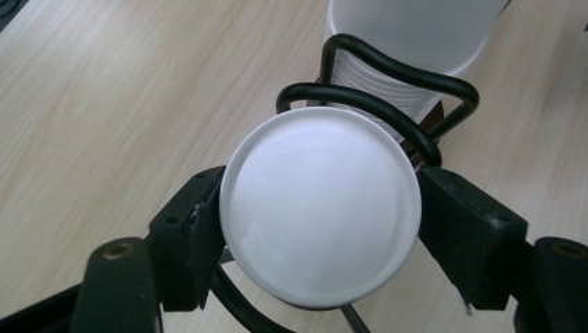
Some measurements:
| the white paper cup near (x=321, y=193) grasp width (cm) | 5.2 |
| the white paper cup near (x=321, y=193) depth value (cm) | 8.0 |
